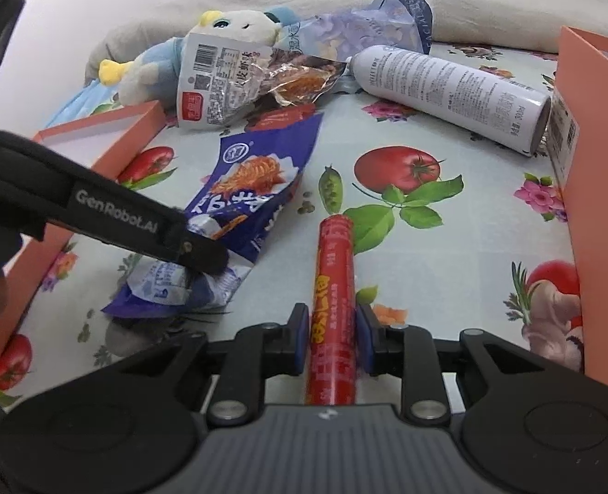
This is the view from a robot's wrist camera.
Operator: The surface at x=197, y=299 vs the surface at x=457, y=101: is the first one farther from the camera? True or false?
Robot: false
Operator: Which of the surface at x=587, y=309 and the surface at x=115, y=295 is at the front, depth-wise?
Robot: surface at x=587, y=309
Operator: Give me the direct distance from the surface at x=457, y=101 to the surface at x=113, y=312. (Unit: m) Just the number.
Robot: 0.309
